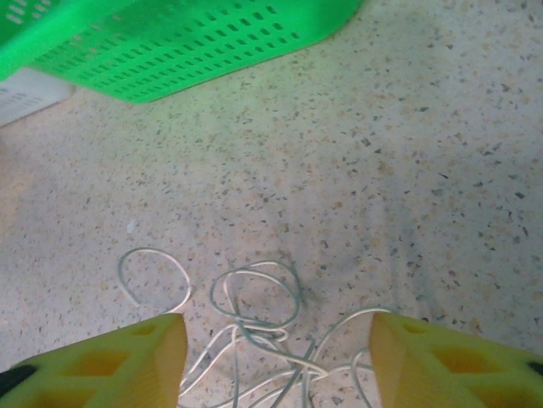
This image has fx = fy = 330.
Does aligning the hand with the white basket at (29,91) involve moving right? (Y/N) N
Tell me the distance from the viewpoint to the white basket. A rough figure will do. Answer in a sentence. It's about 296 mm away.
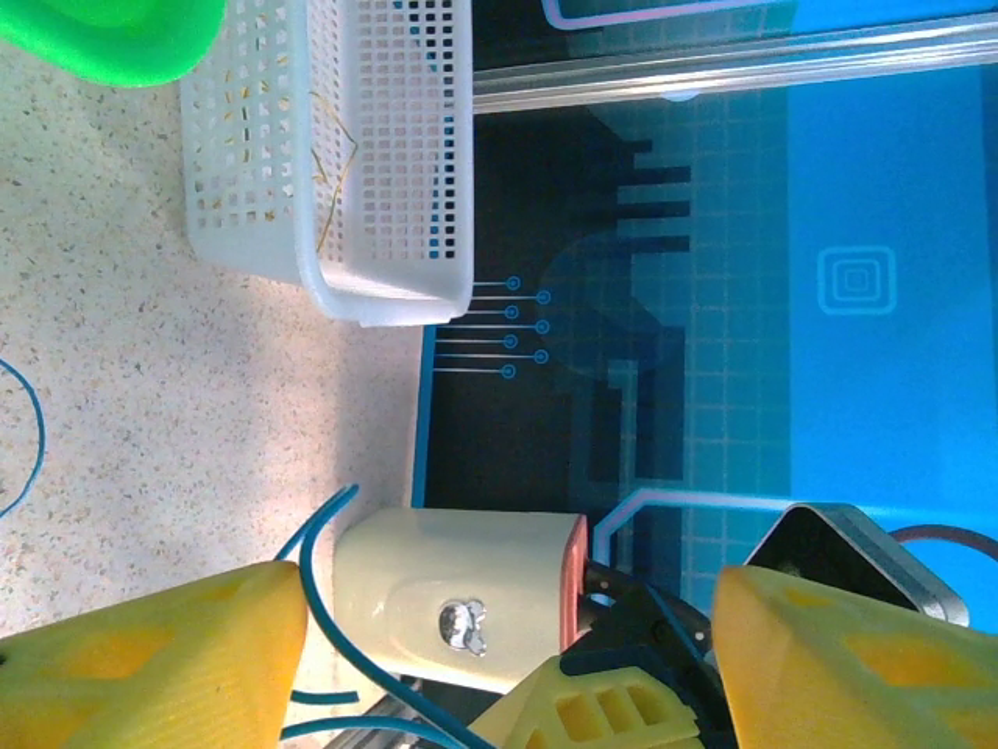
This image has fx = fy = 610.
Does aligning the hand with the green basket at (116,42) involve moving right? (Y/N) N
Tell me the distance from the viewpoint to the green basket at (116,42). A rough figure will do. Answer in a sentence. It's about 198 mm away.
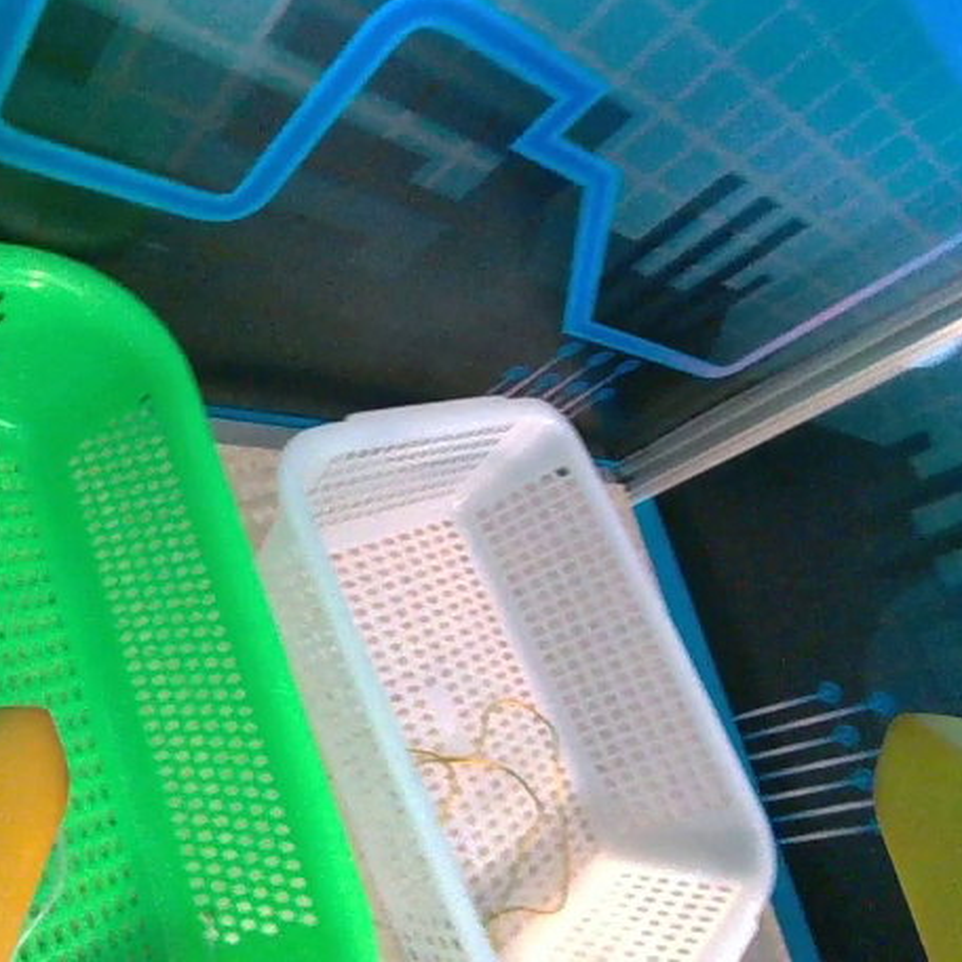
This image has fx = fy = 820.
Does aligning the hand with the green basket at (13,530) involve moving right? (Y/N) N
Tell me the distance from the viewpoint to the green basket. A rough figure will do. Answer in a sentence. It's about 394 mm away.
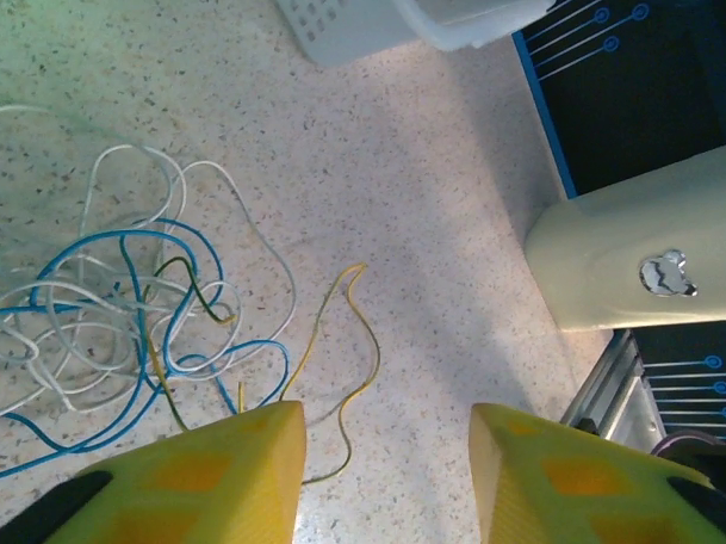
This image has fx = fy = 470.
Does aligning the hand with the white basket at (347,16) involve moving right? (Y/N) N
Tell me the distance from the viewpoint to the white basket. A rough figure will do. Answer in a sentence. It's about 261 mm away.
